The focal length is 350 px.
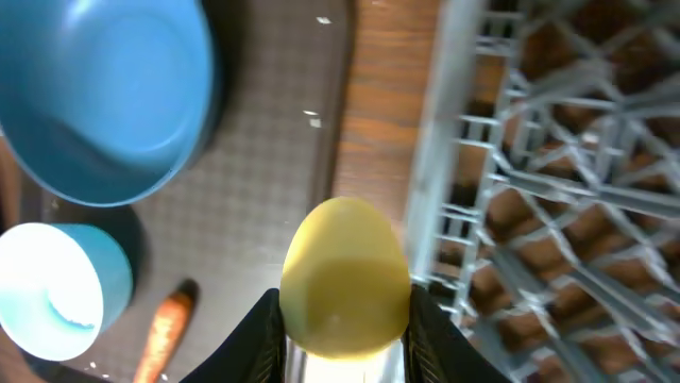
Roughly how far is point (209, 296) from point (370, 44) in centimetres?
25.0

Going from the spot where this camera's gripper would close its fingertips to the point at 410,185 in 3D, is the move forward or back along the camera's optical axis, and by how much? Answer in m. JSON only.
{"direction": "forward", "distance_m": 0.165}

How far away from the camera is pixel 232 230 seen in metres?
0.293

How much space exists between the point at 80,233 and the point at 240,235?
0.140 meters

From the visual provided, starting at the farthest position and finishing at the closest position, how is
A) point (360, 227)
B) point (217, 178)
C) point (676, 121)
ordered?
point (217, 178), point (676, 121), point (360, 227)

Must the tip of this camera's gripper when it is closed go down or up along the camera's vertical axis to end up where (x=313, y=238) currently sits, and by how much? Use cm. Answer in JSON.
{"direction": "up", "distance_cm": 2.2}

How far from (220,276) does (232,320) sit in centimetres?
4.1

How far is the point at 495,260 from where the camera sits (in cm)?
23.1

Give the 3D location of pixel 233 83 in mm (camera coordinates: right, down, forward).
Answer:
(-84, -86, 278)

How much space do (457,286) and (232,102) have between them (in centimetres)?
22.4

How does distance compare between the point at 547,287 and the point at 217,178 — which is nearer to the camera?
the point at 547,287

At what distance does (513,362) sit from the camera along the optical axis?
0.245 meters

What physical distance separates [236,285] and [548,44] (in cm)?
29.7

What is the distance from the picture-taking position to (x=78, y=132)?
308 millimetres

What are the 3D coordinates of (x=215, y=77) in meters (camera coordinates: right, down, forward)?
(-0.086, -0.080, 0.244)

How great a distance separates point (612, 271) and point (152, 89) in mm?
377

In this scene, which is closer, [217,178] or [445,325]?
[445,325]

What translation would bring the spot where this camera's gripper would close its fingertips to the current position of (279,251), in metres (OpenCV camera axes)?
(-0.047, 0.016, 0.191)

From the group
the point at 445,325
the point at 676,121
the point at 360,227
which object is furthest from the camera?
the point at 676,121

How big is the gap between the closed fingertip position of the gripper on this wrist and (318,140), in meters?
0.188

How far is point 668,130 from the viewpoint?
210mm

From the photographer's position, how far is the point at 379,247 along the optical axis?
91mm

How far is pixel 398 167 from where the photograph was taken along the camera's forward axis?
25.9cm

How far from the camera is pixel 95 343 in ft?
1.122

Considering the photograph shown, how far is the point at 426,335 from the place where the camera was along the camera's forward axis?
0.067 meters

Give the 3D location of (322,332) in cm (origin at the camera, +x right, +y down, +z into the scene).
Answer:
(-0.3, 3.5, 8.4)
